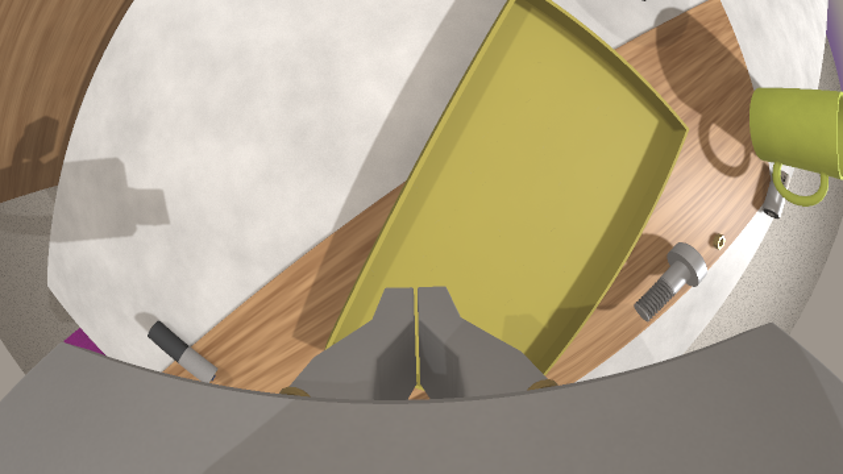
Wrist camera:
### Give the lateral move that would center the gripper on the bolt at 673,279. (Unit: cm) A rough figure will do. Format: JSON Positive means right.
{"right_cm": 20}

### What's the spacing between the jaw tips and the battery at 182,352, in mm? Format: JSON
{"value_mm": 222}

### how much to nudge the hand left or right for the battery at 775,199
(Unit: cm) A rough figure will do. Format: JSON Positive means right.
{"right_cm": 39}

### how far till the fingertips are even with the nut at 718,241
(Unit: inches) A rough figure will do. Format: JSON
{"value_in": 4}

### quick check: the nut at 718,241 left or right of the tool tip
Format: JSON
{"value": "right"}

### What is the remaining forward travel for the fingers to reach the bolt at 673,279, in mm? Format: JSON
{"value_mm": 85}

